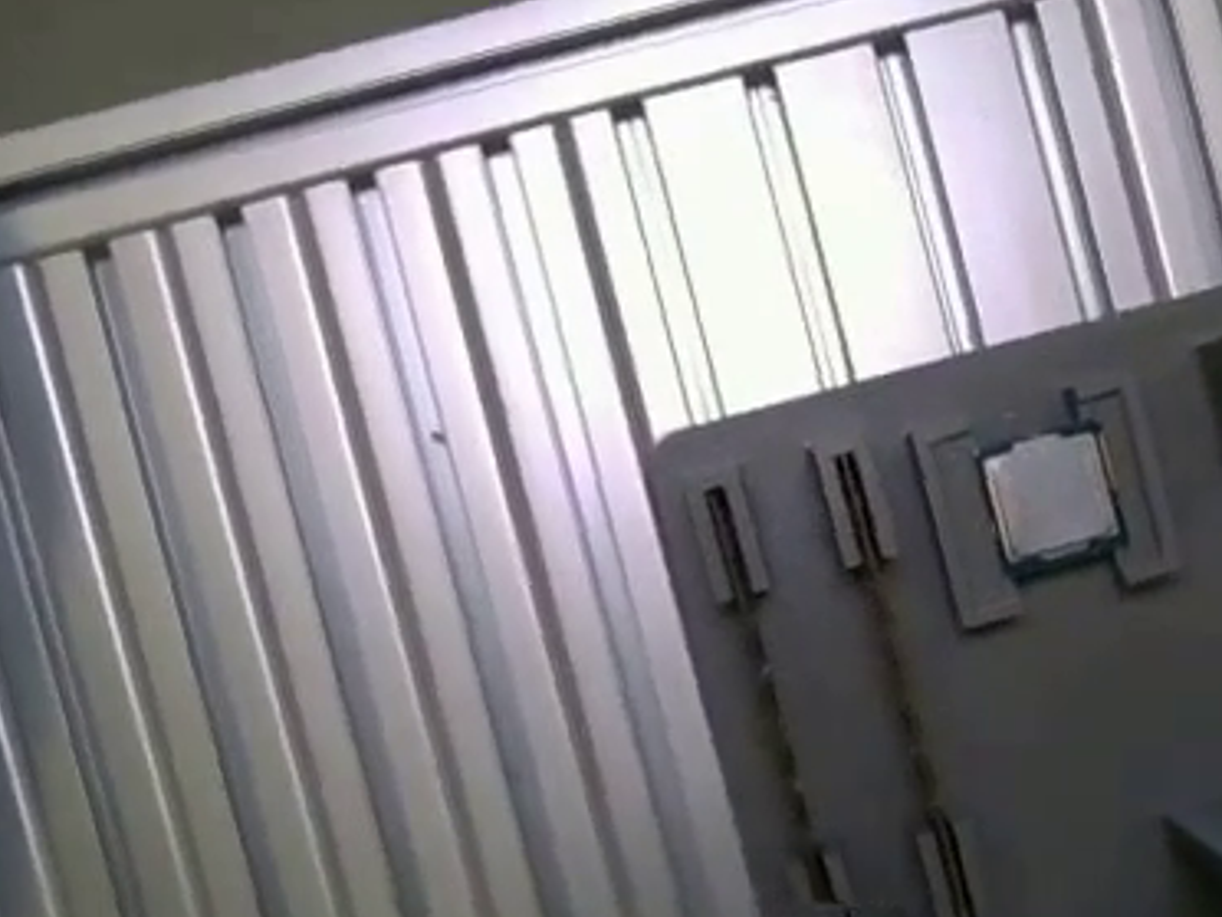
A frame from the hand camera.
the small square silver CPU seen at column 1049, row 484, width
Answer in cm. 3.4
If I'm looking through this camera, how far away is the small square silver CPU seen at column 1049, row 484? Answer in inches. 14.1
